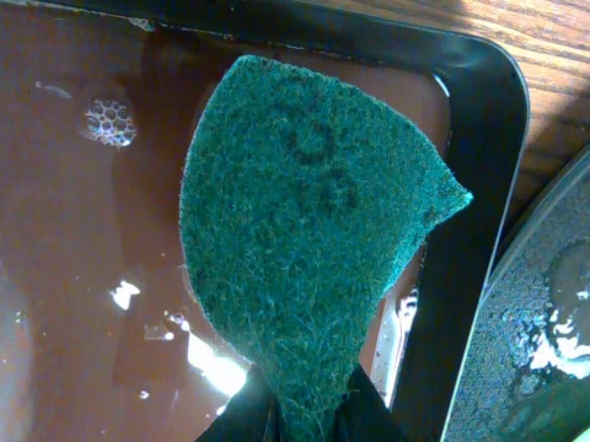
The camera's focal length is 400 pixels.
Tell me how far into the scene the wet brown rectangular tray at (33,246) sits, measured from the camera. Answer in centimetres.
12.9 cm

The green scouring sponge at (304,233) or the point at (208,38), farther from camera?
the point at (208,38)

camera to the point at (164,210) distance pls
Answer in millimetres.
136 mm

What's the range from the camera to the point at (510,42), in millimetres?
156 mm

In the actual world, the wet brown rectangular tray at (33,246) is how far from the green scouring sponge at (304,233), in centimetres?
10.5 cm

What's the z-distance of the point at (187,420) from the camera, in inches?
6.4 in

